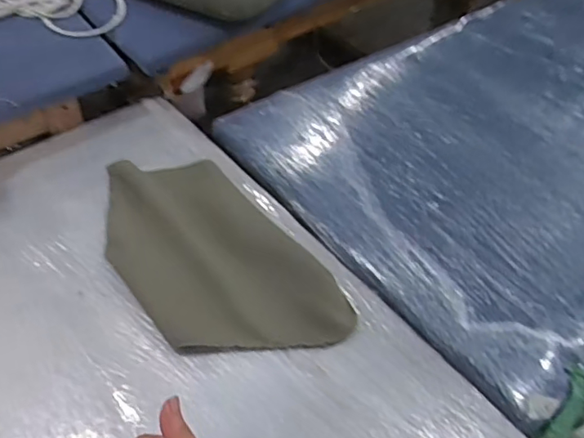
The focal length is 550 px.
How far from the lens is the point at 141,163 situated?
1.163 m

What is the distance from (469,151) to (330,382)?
2.206 feet

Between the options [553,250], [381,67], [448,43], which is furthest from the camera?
[448,43]

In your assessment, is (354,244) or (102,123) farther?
(102,123)

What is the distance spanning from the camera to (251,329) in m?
0.927

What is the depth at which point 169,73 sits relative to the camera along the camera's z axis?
4.393 ft

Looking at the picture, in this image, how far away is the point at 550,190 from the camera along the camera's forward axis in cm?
122.5

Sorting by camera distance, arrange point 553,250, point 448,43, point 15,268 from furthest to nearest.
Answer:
point 448,43 → point 553,250 → point 15,268

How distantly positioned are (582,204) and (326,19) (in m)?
0.855

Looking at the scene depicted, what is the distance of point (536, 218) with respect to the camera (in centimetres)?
115.6

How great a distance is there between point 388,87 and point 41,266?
958 millimetres

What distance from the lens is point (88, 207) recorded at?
108.7cm

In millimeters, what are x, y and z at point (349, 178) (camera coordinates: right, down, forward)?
(119, -83, 1199)

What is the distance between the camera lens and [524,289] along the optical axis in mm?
1024

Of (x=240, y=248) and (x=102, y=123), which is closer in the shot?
(x=240, y=248)

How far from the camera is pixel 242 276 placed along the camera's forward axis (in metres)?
0.972

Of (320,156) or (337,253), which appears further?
(320,156)

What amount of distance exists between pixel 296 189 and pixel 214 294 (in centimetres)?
32.5

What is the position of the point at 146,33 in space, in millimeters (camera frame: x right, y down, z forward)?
(-351, -442, 1316)

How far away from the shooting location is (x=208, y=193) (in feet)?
3.643

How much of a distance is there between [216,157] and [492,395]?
0.701 meters

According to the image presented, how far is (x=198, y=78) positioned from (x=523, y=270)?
86.9 cm

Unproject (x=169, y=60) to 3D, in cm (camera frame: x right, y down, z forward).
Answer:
(-29.4, -37.4, 130.8)
